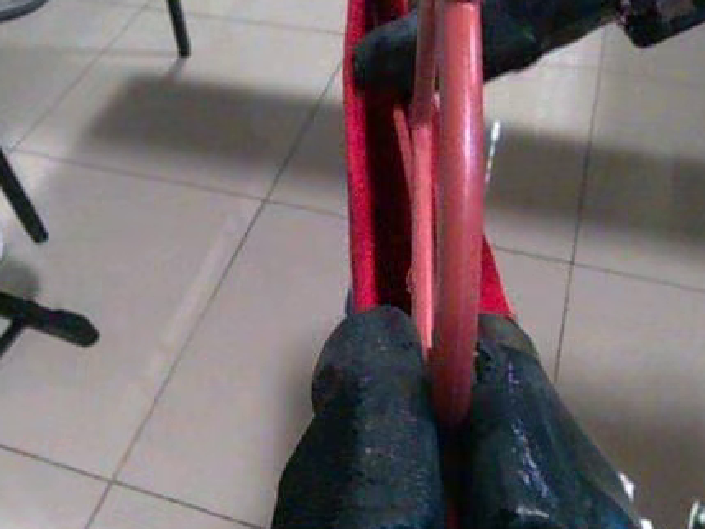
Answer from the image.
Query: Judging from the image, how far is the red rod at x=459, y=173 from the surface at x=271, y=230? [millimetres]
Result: 1080
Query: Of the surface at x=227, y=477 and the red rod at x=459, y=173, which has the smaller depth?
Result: red rod at x=459, y=173
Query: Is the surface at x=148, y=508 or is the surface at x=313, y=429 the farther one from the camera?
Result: surface at x=148, y=508
